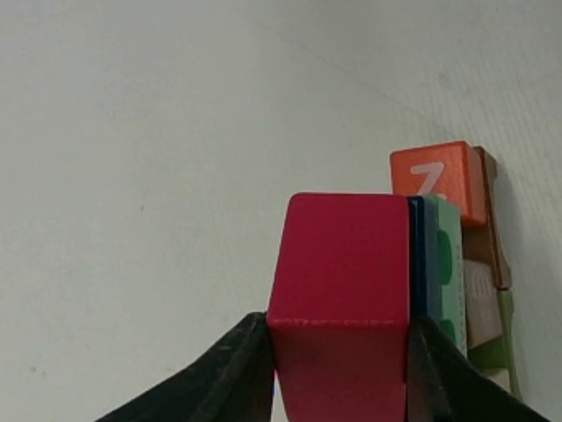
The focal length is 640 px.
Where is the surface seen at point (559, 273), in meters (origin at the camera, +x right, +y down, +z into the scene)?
(0.123, 0.027, 0.269)

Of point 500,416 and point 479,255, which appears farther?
point 479,255

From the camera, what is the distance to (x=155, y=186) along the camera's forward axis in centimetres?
37.9

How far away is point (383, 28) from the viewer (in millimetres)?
323

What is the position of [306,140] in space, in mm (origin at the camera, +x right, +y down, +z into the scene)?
(14, -36, 336)

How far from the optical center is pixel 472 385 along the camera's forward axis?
9.8 centimetres

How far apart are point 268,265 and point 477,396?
0.248 m

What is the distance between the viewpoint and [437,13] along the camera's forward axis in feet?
1.018

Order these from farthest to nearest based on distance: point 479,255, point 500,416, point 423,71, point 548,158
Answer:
point 423,71, point 548,158, point 479,255, point 500,416

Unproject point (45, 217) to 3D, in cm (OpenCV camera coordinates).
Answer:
(-14.3, 0.5, 41.6)

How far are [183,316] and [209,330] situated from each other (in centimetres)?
1.9

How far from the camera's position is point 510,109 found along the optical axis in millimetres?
288

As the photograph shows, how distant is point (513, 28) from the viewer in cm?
29.2

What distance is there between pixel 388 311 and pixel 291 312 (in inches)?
0.86

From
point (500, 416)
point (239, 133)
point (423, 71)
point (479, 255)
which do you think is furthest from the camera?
point (239, 133)

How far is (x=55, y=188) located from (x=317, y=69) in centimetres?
18.4

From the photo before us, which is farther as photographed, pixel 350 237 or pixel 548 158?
pixel 548 158

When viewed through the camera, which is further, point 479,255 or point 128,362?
point 128,362

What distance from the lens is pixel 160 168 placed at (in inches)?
14.88

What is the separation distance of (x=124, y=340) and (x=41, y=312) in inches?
2.57

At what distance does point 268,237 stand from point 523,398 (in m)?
0.151

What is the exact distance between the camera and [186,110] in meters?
0.374

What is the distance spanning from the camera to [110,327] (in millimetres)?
383
